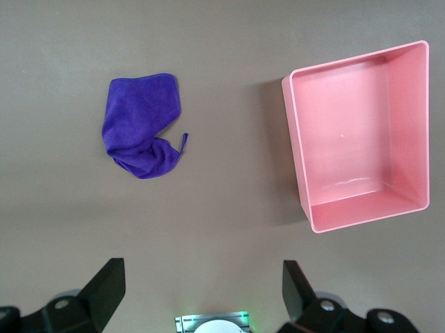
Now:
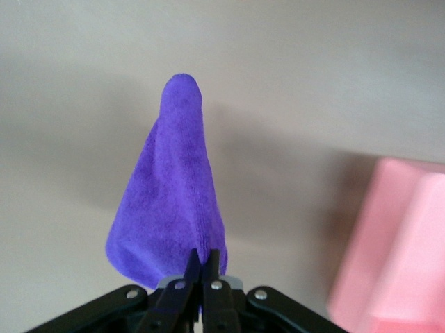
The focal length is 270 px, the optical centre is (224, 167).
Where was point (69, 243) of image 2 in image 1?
[104, 214]
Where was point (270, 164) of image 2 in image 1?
[207, 112]
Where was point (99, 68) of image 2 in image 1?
[80, 92]
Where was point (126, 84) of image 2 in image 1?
[99, 96]
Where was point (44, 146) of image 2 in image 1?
[67, 153]
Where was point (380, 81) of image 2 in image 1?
[253, 30]
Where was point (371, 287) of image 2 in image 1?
[301, 166]
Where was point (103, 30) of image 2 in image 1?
[74, 69]
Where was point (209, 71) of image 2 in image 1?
[143, 68]
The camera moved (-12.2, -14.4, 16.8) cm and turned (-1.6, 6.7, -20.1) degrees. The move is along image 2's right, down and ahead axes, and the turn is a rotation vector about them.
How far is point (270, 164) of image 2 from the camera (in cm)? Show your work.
In image 1: (207, 112)
Lens distortion: small
Without the rotation = (207, 112) rotated by (1.6, -6.7, 20.1) degrees = (197, 96)
Disparity in x = 197 − 270 = -73 px
Pixels from centre = 197 − 224 = -27 px
Depth = (focal length × move right − pixels from centre × move ahead) / disparity = (270 × (-12.2) − (-27) × 16.8) / (-73) = (-3294 − (-453.6)) / (-73) = -2840.4 / (-73) = 38.9 cm
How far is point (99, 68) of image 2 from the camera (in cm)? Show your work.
In image 1: (80, 92)
Lens distortion: small
Without the rotation = (80, 92) rotated by (1.6, -6.7, 20.1) degrees = (75, 24)
Disparity in y = 24 − 68 = -44 px
Pixels from centre = 24 − 167 = -143 px
Depth = (focal length × move down − pixels from centre × move ahead) / disparity = (270 × (-14.4) − (-143) × 16.8) / (-44) = (-3888 − (-2402.4)) / (-44) = -1485.6 / (-44) = 33.8 cm
